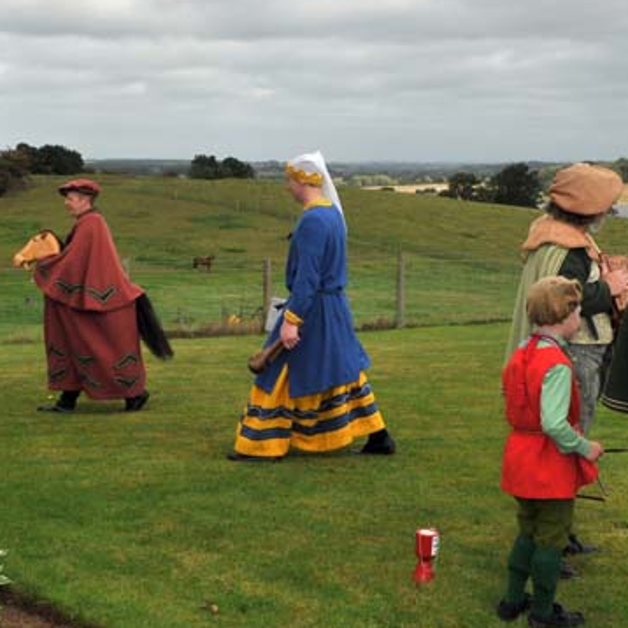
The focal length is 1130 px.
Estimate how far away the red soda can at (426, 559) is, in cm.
610.2
